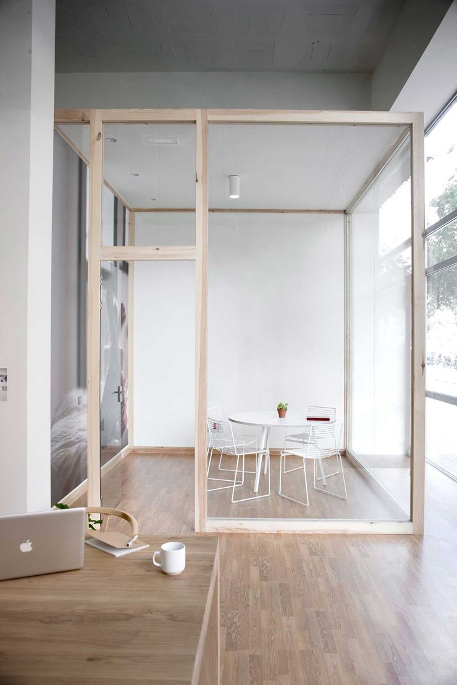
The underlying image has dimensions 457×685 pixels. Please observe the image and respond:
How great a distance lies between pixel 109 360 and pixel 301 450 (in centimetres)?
169

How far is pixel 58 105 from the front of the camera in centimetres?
508

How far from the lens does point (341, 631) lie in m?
2.47

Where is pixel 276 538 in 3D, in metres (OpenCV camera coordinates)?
(0.37, 1.51, 3.73)

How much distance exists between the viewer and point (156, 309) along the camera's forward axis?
155 inches

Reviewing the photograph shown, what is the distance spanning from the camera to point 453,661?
2236mm

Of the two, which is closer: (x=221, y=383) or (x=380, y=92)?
(x=221, y=383)

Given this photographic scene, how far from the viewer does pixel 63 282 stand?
13.1 ft

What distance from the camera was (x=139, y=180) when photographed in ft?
12.8

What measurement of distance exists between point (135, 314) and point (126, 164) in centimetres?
121

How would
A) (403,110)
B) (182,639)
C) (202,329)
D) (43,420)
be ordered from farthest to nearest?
(403,110), (202,329), (43,420), (182,639)

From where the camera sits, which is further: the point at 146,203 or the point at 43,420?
the point at 146,203

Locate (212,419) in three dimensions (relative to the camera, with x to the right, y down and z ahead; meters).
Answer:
(-0.13, 0.62, 3.89)

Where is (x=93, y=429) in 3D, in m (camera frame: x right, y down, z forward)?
(-1.08, 0.70, 3.87)

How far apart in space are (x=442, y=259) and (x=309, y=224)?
182 centimetres

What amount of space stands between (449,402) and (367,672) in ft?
10.7

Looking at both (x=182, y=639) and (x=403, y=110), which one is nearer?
(x=182, y=639)

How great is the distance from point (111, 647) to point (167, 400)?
279 cm

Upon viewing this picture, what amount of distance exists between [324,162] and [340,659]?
3.43 meters

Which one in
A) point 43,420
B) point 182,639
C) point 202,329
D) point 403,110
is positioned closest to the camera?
point 182,639

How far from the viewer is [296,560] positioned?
3328 mm

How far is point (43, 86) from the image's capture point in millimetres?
3137

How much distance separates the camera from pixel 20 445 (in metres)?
2.94
